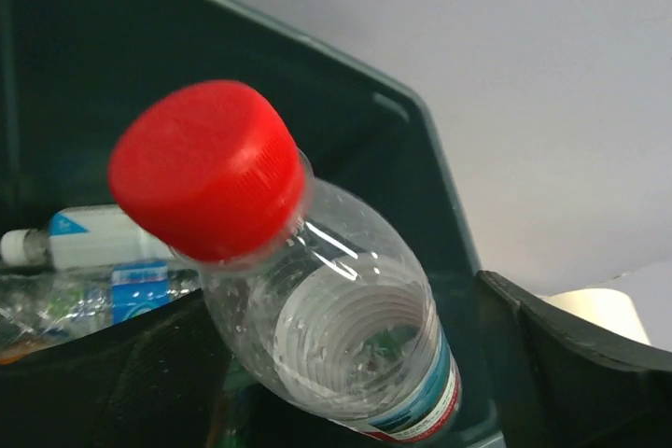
If someone said the camera shows the bottle at x=93, y=237 on the gripper's left, would you agree or disagree?
[a] disagree
[b] agree
b

Would pulling the bottle at x=93, y=237 to the left bring it closer to the centre of the photo?
[a] no
[b] yes
a

